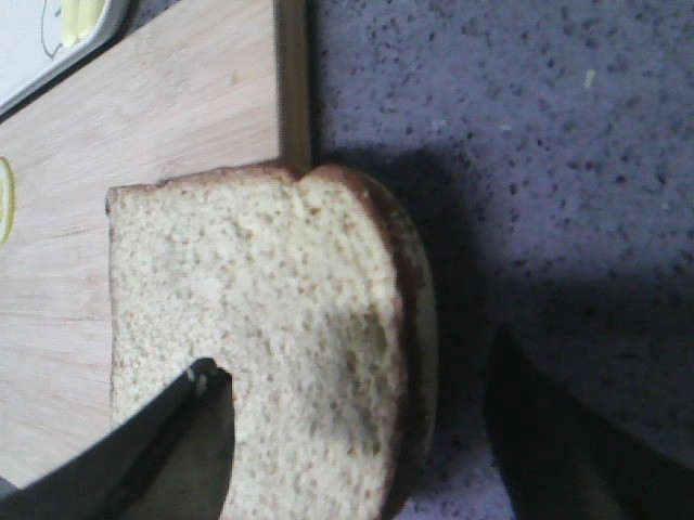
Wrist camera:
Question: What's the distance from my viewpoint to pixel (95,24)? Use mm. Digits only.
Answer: 284

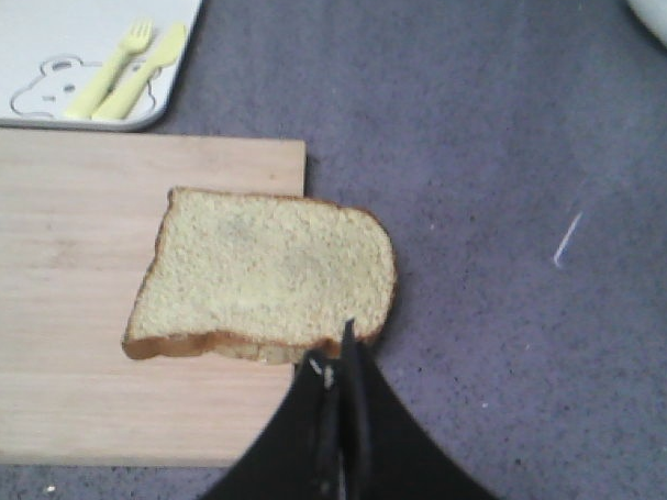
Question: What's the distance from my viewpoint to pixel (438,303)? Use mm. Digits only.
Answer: 343

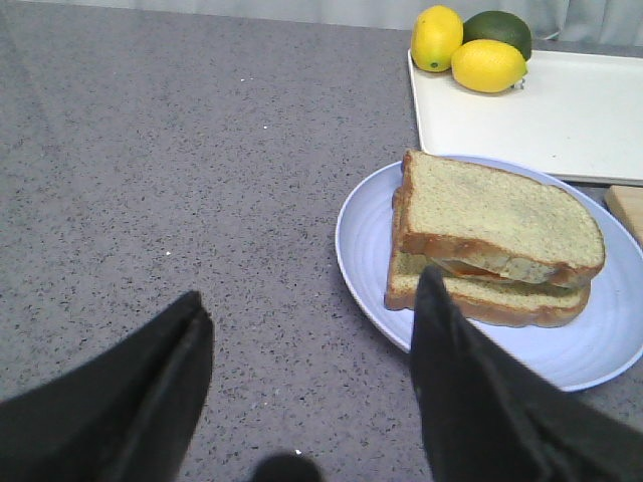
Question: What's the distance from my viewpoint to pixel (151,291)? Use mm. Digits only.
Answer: 353

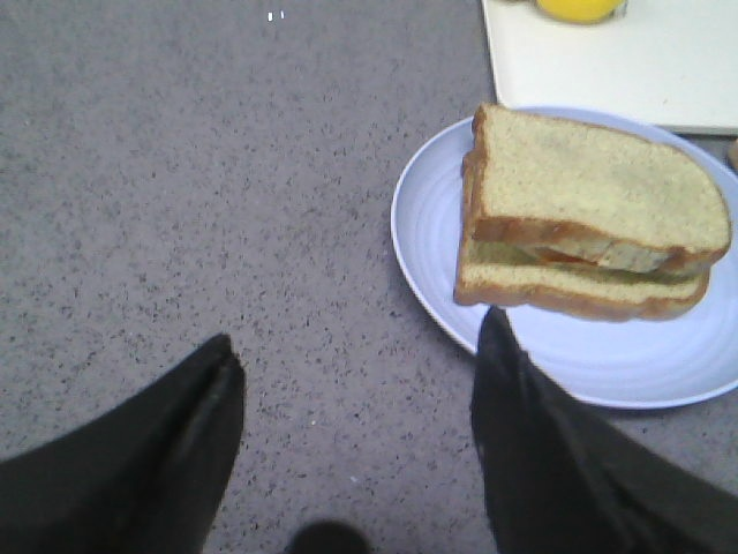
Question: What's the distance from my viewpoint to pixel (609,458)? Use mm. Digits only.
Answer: 75

